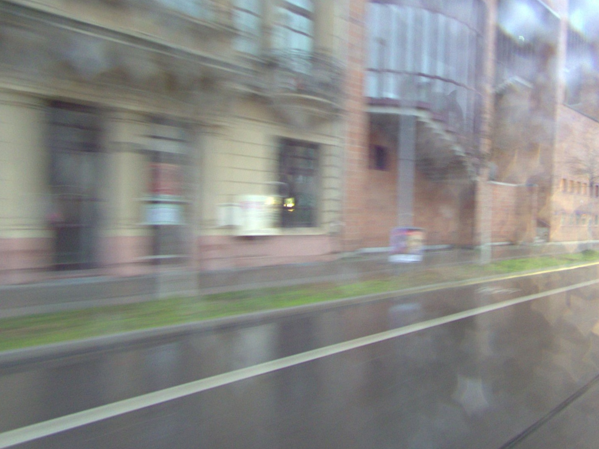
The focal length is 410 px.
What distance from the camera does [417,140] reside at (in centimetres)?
1527

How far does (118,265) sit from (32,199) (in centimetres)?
196

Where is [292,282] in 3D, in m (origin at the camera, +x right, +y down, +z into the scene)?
(-0.15, 1.19, 8.72)

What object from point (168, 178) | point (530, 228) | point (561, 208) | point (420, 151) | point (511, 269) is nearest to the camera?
point (168, 178)

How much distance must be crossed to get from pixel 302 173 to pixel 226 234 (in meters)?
3.19

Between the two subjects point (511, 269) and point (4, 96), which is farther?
point (511, 269)

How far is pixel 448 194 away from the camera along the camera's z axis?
59.8ft

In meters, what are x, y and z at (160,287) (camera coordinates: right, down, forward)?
(-2.61, 1.14, 7.89)

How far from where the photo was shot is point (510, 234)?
21886mm

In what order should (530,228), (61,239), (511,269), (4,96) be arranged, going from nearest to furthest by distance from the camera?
(4,96), (61,239), (511,269), (530,228)

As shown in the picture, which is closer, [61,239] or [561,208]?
[61,239]

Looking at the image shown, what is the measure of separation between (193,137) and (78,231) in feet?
10.9

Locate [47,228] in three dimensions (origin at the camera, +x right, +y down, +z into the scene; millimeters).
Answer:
(-5137, 83, 8722)

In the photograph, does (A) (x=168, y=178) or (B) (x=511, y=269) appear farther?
(B) (x=511, y=269)

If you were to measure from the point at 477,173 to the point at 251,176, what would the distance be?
982cm

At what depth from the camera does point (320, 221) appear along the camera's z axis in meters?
12.6

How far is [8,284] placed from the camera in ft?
25.1

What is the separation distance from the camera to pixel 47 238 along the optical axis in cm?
869

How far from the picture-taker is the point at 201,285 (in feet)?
26.3

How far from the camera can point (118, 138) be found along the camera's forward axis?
8944 millimetres

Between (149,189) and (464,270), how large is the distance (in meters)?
8.63

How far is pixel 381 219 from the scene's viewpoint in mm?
15683

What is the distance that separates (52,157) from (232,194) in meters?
3.86
